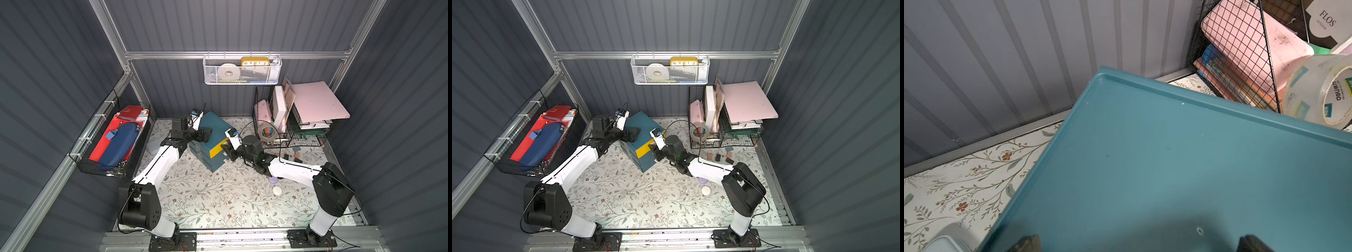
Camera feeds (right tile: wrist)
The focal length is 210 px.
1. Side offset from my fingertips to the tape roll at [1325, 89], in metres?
right by 0.257 metres
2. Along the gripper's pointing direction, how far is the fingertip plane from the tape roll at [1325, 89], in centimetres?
21.0 centimetres
